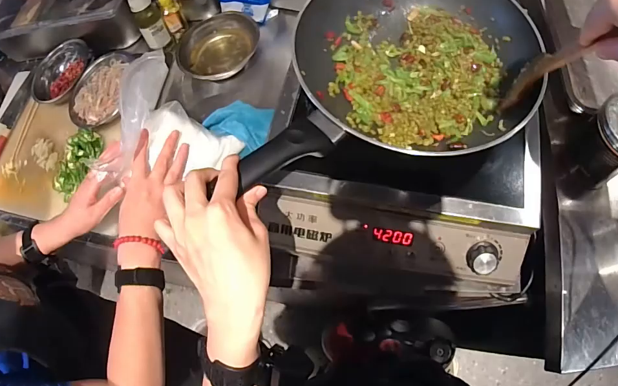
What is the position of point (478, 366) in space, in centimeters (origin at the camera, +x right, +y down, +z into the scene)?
(59.0, 62.8, 122.3)

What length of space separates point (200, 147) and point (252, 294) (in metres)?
0.34

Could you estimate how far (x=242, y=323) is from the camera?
0.30 meters

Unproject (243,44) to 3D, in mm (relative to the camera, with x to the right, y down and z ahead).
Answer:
(-126, -275, 695)

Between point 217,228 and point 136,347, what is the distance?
0.736ft

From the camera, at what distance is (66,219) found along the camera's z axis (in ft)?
1.68

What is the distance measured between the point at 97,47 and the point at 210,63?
31.9 cm

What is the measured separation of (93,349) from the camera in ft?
1.33

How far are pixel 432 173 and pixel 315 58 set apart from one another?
19.8cm

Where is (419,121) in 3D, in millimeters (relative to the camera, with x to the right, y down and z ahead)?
(131, -85, 451)

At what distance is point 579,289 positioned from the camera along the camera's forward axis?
40.8cm

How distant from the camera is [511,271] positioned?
452 mm

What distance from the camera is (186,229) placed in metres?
0.30

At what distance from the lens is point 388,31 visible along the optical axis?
51.2 centimetres

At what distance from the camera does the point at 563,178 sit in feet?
1.49

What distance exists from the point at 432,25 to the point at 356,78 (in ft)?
0.46

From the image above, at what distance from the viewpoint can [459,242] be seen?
459mm
